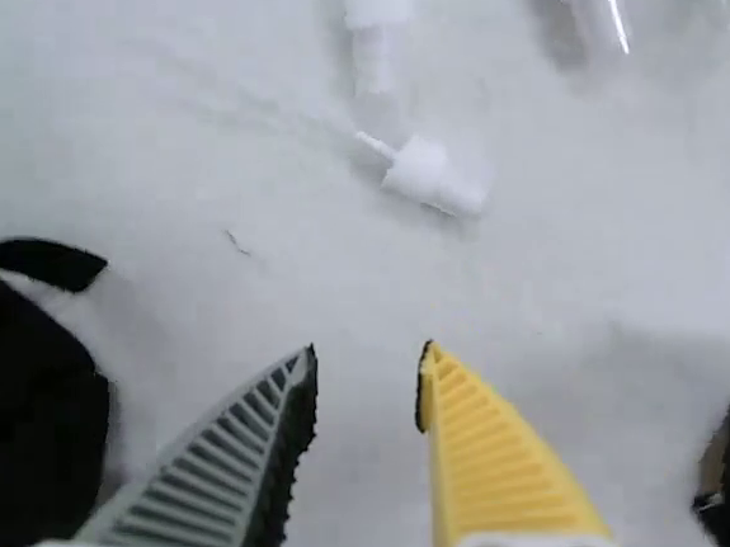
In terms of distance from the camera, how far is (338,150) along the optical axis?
24.8cm

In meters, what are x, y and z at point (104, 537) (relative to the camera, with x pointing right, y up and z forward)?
(-0.036, -0.037, 0.079)

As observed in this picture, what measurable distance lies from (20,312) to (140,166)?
98mm

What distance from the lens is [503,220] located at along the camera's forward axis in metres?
0.240

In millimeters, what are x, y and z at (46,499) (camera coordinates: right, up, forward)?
(-149, -106, 267)

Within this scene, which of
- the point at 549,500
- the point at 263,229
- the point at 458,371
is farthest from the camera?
the point at 263,229

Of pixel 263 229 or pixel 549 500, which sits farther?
pixel 263 229

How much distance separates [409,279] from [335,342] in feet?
0.157

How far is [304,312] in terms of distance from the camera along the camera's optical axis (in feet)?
0.891

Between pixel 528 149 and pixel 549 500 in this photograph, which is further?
pixel 528 149

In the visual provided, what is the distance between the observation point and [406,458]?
0.277 meters

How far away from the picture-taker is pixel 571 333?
24.6cm

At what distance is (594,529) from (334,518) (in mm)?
237

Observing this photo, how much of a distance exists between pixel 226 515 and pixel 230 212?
0.197 m

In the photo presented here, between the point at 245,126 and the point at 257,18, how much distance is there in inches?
1.73

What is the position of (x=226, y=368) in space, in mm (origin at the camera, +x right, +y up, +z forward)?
(-70, -48, 289)

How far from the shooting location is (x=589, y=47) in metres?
0.216

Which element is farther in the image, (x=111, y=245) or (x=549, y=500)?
(x=111, y=245)

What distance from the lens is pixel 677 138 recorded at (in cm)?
21.9

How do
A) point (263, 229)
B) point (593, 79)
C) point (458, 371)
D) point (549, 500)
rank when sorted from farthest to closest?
1. point (263, 229)
2. point (593, 79)
3. point (458, 371)
4. point (549, 500)

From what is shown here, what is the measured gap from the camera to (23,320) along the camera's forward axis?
28.6 centimetres

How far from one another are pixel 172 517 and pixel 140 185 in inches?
8.63

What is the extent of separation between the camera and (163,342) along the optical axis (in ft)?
0.961
